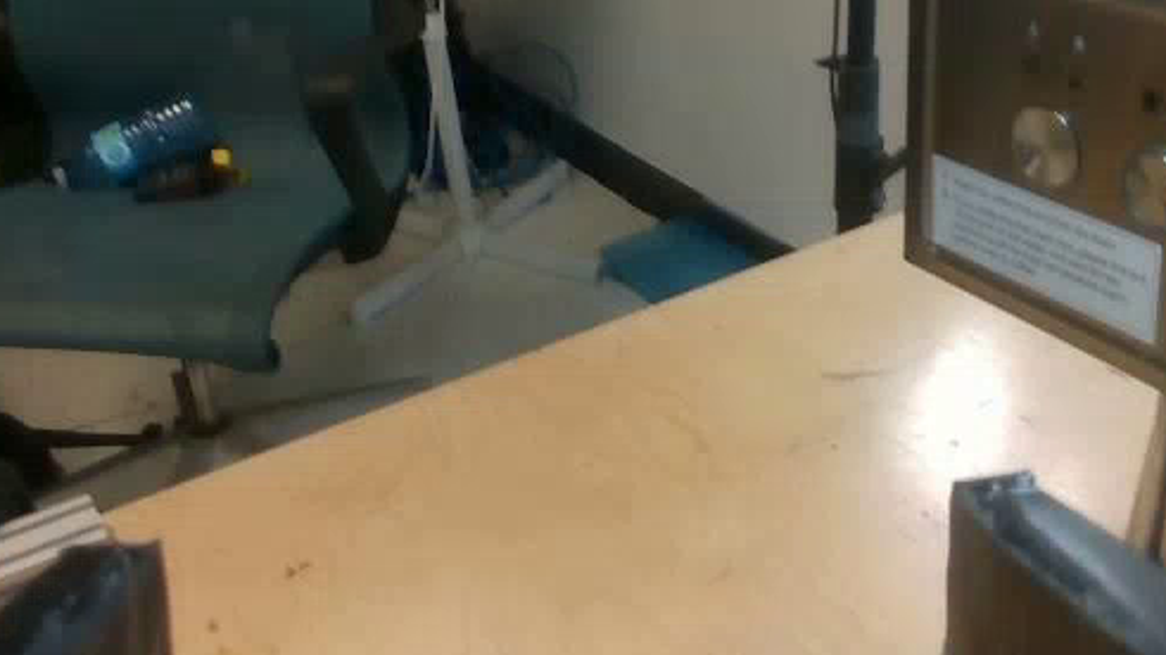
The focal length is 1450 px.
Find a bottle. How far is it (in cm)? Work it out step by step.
Position in the image: (124, 150)
Opposite edges: (56, 180), (208, 118)
Apparent size = sqrt((208 - 56)^2 + (180 - 118)^2) = 164 px
Real size: about 19.0 cm
Distance = focal length * real size / apparent size = 1450 * 19.0 / 164 = 168.0 cm
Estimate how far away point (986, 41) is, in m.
0.332
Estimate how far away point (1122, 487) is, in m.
0.647
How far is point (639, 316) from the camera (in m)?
0.826
